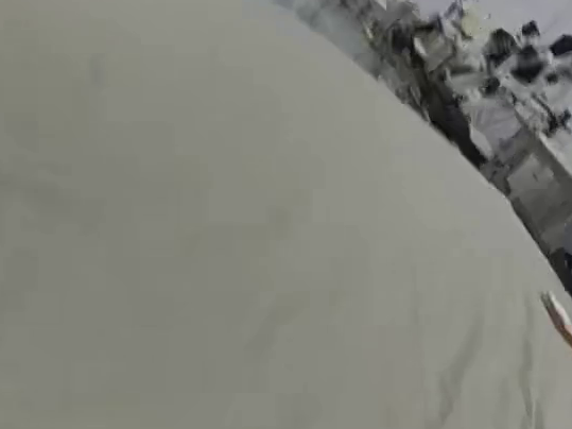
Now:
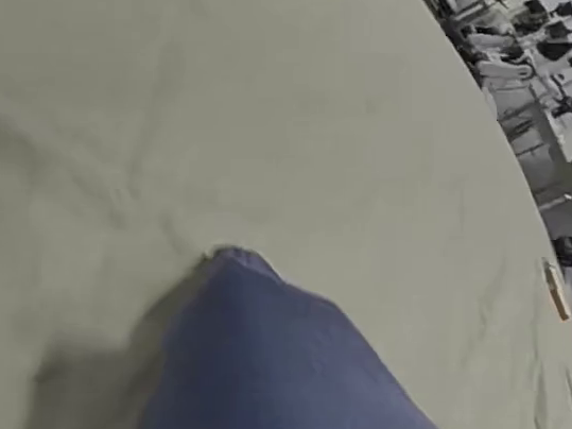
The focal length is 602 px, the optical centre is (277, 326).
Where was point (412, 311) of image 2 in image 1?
[337, 426]
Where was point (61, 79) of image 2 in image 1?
out of view
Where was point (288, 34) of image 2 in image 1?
[166, 184]
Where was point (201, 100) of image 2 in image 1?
[49, 300]
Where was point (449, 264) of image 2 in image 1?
[396, 355]
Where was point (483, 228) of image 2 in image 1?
[448, 296]
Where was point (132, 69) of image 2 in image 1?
out of view
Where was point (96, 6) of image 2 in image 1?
out of view
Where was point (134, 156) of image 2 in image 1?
out of view
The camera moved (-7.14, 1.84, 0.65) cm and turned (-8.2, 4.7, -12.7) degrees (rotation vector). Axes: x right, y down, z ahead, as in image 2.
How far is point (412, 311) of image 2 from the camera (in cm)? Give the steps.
In image 1: (337, 426)
Lens distortion: small
Corrected for the turn = (337, 426) rotated by (8.2, -4.7, 12.7) degrees = (274, 344)
Parallax in x = 274 - 412 = -138 px
Pixels from centre = 274 - 277 = -3 px
Depth = (focal length · move right - pixels from centre · move ahead) / parallax = (602 · (-7.14) - (-3) · 0.65) / (-138) = (-4298.28 - (-1.95)) / (-138) = -4296.33 / (-138) = 31.1 cm
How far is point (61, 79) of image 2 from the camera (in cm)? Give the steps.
In image 1: out of view, so can't triangulate
Depth ≈ 14.7 cm
